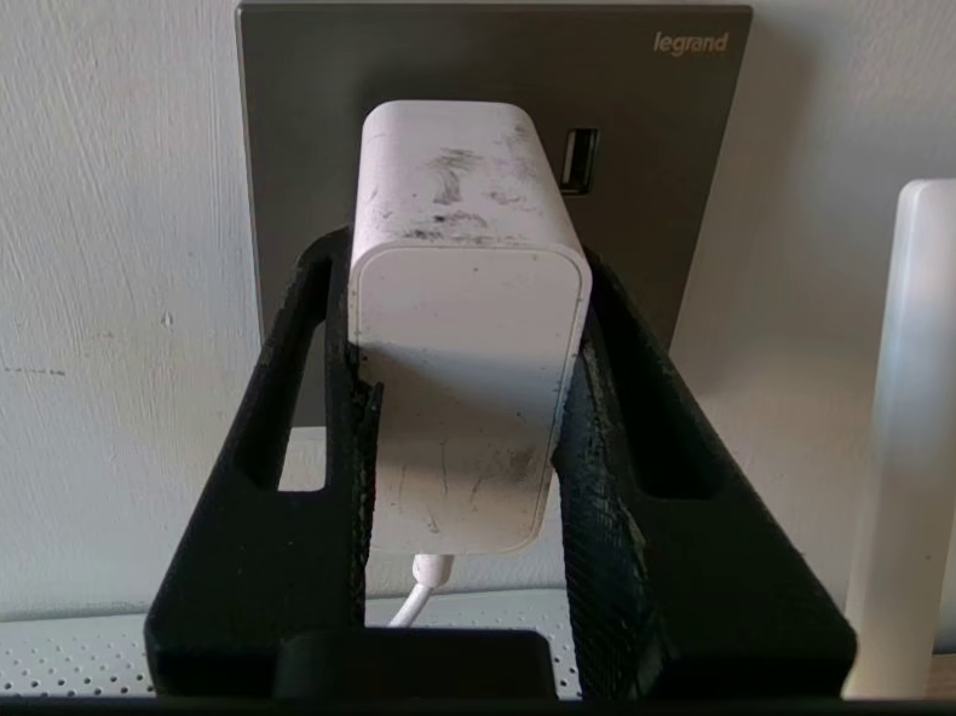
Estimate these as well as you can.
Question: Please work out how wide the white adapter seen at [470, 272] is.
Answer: 0.029 meters.

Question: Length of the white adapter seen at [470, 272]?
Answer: 0.070 meters.

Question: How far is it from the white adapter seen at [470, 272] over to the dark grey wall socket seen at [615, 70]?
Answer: 0.060 meters.

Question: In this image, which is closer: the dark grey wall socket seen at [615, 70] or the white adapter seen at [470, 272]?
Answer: The white adapter.

